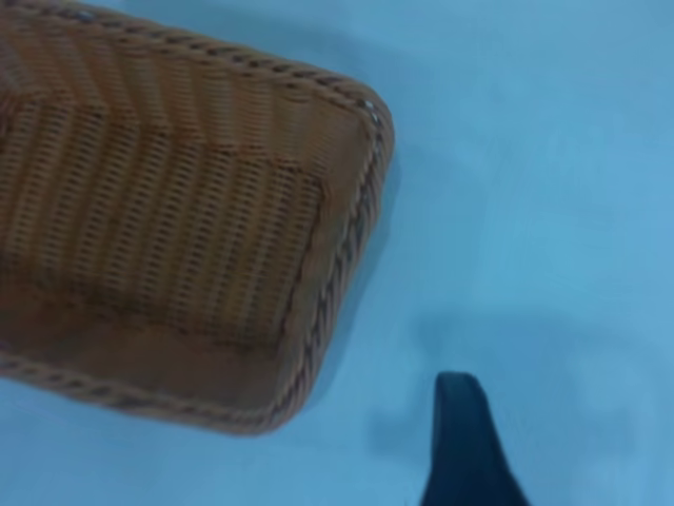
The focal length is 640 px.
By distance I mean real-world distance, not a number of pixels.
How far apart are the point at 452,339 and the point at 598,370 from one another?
92mm

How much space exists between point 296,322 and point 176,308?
0.083 m

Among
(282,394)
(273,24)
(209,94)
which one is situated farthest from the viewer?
(273,24)

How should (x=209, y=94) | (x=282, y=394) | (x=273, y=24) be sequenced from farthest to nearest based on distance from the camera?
(x=273, y=24)
(x=209, y=94)
(x=282, y=394)

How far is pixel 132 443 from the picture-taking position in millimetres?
420

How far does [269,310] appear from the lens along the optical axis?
414mm

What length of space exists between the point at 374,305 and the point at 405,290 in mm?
23

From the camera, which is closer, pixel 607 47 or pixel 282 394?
pixel 282 394

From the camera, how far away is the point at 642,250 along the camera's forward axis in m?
0.412

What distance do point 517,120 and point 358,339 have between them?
18.0 centimetres

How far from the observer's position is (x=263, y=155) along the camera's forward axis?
420 mm

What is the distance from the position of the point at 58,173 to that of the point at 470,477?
1.354 feet

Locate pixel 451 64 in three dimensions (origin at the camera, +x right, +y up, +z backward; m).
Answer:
(0.081, 0.132, -0.439)

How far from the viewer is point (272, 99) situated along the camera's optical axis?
36.9 centimetres

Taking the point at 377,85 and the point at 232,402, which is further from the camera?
the point at 377,85

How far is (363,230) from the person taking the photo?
331mm

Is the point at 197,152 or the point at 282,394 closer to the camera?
the point at 282,394

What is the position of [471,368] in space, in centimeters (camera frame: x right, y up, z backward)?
(8.9, -7.1, -41.1)

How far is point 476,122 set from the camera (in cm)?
43.2

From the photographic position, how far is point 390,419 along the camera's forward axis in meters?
0.410

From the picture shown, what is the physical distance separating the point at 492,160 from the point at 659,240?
0.117 metres

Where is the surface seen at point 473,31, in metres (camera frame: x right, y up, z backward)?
(0.097, 0.155, -0.441)

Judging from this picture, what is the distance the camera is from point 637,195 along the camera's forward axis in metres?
0.417
